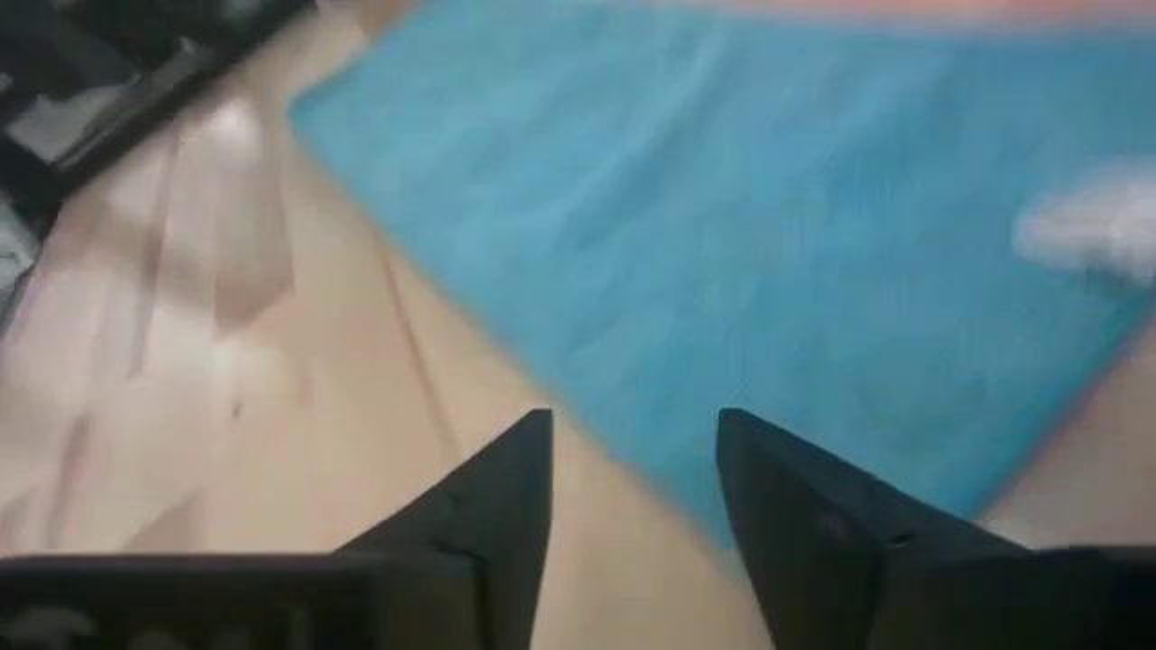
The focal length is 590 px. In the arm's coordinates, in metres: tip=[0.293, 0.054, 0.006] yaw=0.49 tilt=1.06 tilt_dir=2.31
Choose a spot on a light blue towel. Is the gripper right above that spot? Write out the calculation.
Light blue towel: pixel (708, 195)
Spot straight below the gripper: (681, 481)
Error right in the picture ≈ 0.018 m
Error up in the picture ≈ 0.087 m
Picture right, in the arm's axes = (cos(yaw), sin(yaw)) = (cos(0.49), sin(0.49)) = (0.882, 0.471)
Picture up, in the arm's axes = (-sin(yaw), cos(yaw)) = (-0.471, 0.882)
Move = error right × picture right + error up × picture up = 0.018 × (0.882, 0.471) + 0.087 × (-0.471, 0.882) = (-0.025, 0.085) m
Goal = tip + move = (0.293, 0.054) + (-0.025, 0.085) = (0.268, 0.139) m
Distance to move = √((-0.025)² + 0.085²) = 0.089 m
Lined up (within 0.02 m)? 0.089 ≥ 0.02, so no
